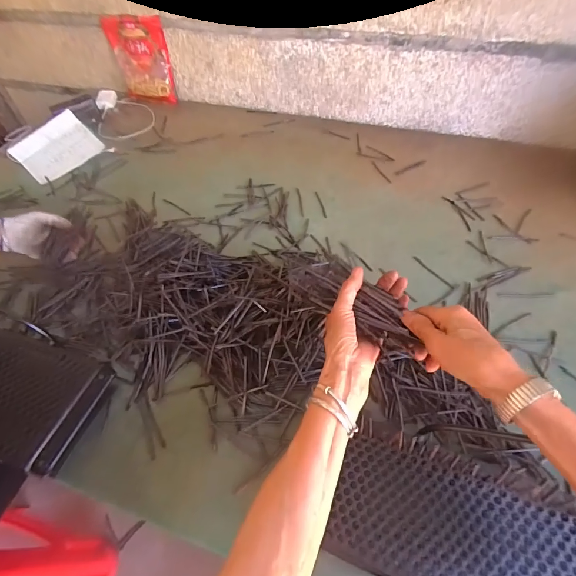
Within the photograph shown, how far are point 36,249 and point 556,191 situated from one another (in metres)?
1.15

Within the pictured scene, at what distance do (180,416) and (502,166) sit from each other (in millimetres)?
940

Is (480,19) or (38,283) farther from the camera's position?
(480,19)

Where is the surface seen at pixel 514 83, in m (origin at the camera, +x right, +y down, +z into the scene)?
(0.571, -0.515, 0.867)

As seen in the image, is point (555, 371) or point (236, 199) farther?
point (236, 199)

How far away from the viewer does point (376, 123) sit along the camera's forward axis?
103.1 centimetres

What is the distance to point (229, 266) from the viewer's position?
65.9 cm

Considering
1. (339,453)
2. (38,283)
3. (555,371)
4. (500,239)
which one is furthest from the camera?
(500,239)

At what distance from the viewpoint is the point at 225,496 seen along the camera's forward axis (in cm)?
45.4

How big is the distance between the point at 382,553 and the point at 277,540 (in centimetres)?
14.4

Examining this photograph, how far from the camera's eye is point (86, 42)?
3.688ft

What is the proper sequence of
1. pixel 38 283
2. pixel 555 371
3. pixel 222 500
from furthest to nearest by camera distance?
pixel 38 283
pixel 555 371
pixel 222 500

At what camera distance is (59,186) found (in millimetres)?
865

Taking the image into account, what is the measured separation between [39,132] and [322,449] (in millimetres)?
1127

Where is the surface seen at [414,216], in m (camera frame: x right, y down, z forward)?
(0.278, -0.157, 0.757)

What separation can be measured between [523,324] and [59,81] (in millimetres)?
1589

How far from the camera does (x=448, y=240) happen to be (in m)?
0.70

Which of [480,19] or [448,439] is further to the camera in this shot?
[480,19]

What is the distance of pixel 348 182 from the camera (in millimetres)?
857

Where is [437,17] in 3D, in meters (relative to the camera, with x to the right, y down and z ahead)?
(0.352, -0.637, 0.811)

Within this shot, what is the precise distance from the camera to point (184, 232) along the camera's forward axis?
75.1 centimetres

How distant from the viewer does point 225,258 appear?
2.247ft

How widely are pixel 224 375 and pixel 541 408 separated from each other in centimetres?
40.7
